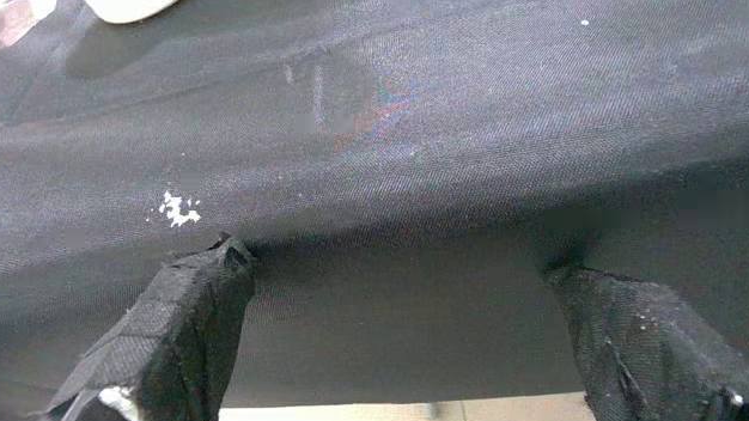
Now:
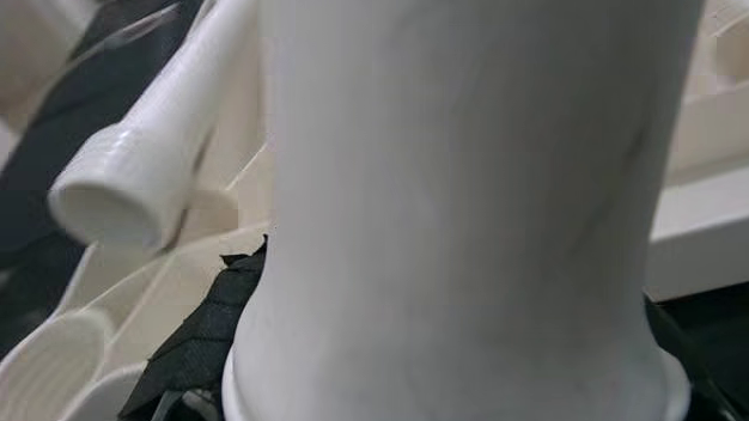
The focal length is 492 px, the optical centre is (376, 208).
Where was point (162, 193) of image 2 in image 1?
out of view
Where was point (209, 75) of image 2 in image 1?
out of view
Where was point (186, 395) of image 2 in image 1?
on the gripper
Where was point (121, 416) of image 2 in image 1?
on the gripper
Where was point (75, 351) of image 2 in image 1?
out of view
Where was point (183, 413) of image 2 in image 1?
on the gripper
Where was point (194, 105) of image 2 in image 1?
out of view
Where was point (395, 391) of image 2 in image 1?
out of view
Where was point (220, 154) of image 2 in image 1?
out of view
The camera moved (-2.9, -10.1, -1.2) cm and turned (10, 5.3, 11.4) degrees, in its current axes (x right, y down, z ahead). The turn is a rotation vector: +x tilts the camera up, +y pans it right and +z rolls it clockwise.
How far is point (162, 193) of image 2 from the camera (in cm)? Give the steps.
Same point in image 1: out of view, so can't triangulate
Estimated depth ~ 18.3 cm
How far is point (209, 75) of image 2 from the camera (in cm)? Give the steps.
Same point in image 1: out of view, so can't triangulate
Estimated depth ~ 23.8 cm
